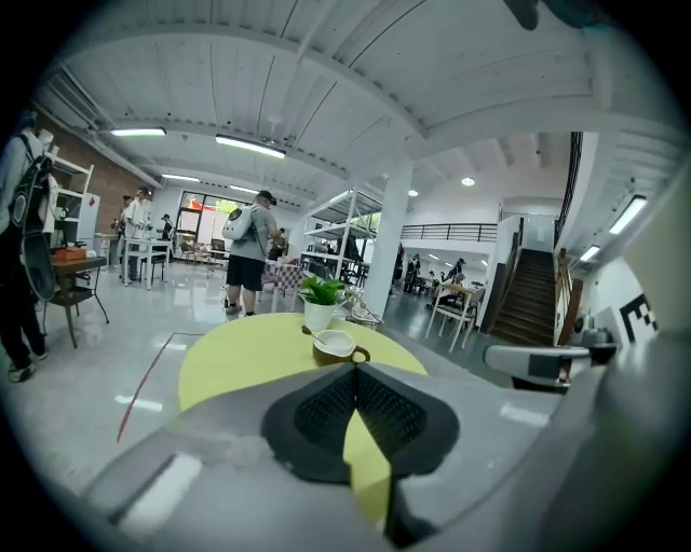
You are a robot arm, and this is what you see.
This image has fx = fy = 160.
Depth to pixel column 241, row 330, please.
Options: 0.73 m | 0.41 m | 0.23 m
0.41 m
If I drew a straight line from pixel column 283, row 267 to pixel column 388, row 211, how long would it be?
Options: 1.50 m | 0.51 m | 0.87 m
1.50 m
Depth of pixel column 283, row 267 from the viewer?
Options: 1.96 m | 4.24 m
1.96 m
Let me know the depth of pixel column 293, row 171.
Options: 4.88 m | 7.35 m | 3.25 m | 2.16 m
3.25 m
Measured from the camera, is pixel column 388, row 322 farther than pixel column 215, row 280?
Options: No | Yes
No
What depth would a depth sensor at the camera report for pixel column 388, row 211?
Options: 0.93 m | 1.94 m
1.94 m
